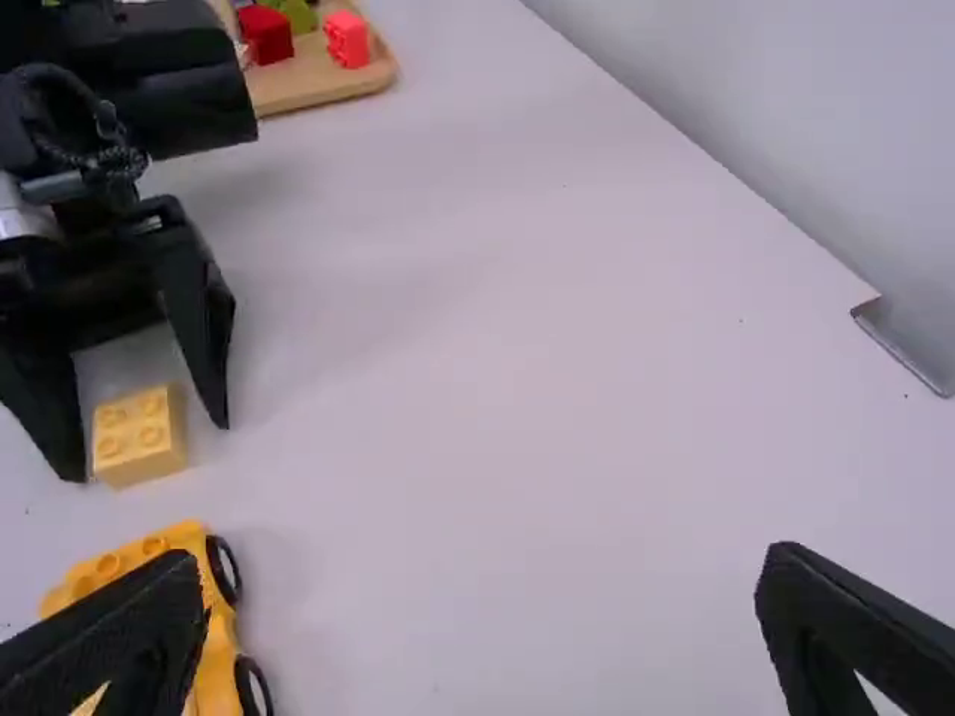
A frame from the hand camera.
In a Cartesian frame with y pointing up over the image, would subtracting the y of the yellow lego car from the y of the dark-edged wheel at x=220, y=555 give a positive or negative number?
positive

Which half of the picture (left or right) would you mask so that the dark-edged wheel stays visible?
right

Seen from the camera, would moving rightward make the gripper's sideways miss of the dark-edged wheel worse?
yes

